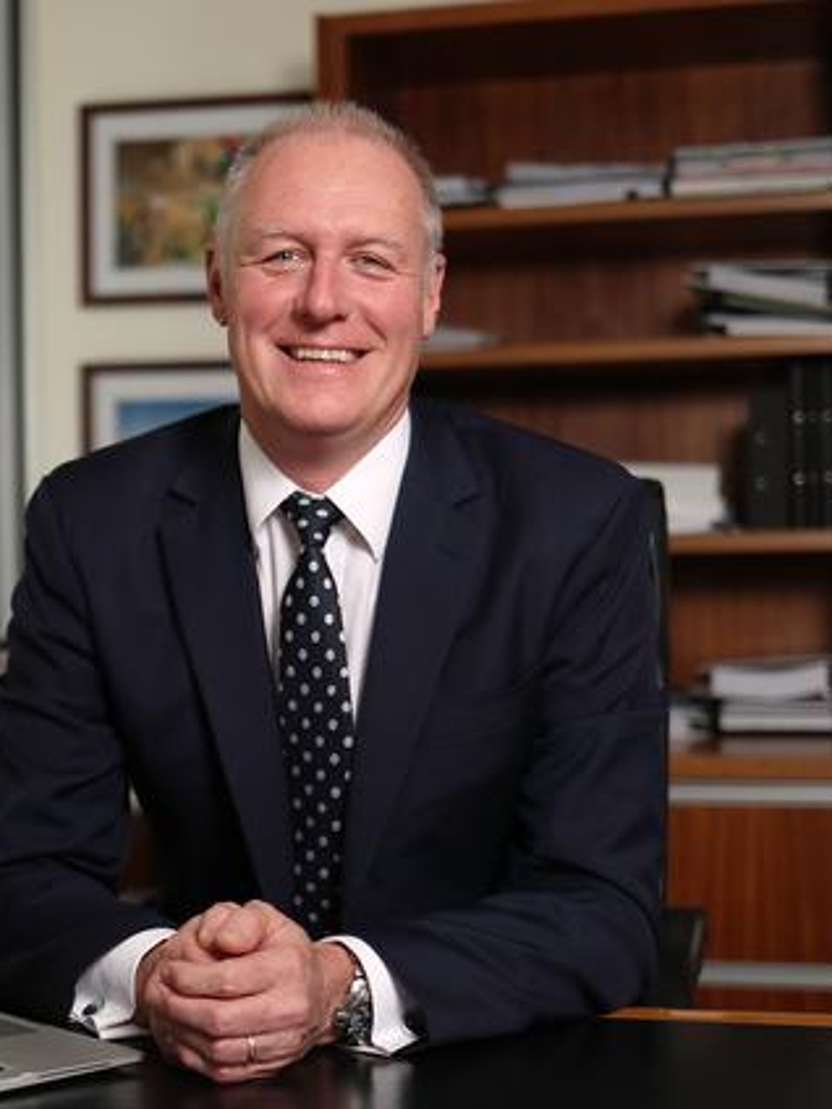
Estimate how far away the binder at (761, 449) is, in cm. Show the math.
Endpoints: (762, 388), (761, 528)
Real span ≈ 25.8 cm
Span in the image = sqrt((762 - 761)^2 + (528 - 388)^2) = 140 px
Focal length ≈ 1950 px
Depth = focal length * real span / span in the image = 1950 * 25.8 / 140 = 359.4 cm
